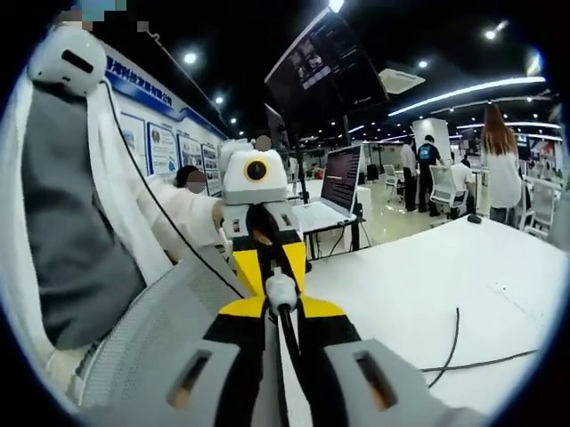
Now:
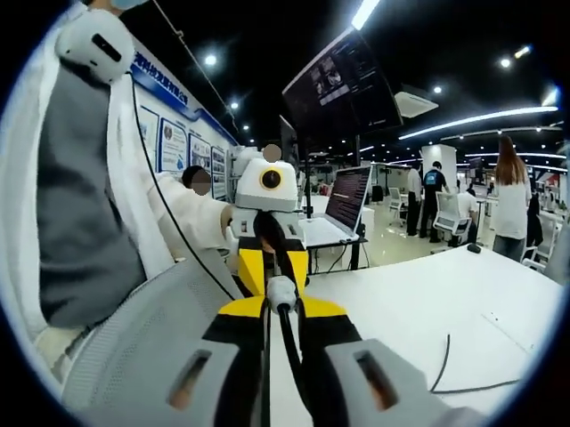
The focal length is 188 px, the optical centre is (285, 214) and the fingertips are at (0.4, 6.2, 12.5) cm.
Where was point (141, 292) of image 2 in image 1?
[142, 299]
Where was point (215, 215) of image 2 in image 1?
[207, 213]
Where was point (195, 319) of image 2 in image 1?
[198, 318]
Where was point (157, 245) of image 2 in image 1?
[153, 251]
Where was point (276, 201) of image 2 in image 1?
[265, 192]
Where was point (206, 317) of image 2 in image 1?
[209, 314]
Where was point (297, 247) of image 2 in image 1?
[293, 239]
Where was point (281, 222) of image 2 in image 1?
[275, 213]
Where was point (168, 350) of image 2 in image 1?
[175, 352]
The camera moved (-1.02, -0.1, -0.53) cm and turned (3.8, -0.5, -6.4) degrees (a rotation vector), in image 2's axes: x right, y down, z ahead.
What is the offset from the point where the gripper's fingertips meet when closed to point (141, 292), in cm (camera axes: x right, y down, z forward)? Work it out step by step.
Match in image 1: (142, 299)
Lens distortion: too large to triangulate
Depth by eye ≈ 16.6 cm
Right of the camera ≈ -17.8 cm
Down from the camera ≈ 9.6 cm
From the fingertips = (right, down, depth) - fingertips = (-17.8, 9.6, 16.6) - (0.4, 6.2, 12.5) = (-18.2, 3.4, 4.1) cm
If I closed now, would that point be between the fingertips? no
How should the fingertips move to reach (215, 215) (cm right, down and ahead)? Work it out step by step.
Match in image 1: (207, 213)
Lens distortion: small
Without the rotation = (207, 213) rotated by (-3.8, 0.5, 6.4) degrees = (209, 217)
Shift in x = 209 - 215 = -6 px, too small to triangulate
Depth by eye ≈ 32.4 cm
Right of the camera ≈ -12.5 cm
Down from the camera ≈ 0.2 cm
From the fingertips = (right, down, depth) - fingertips = (-12.5, 0.2, 32.4) - (0.4, 6.2, 12.5) = (-12.9, -6.0, 19.9) cm
If I closed now, would that point be between the fingertips? no
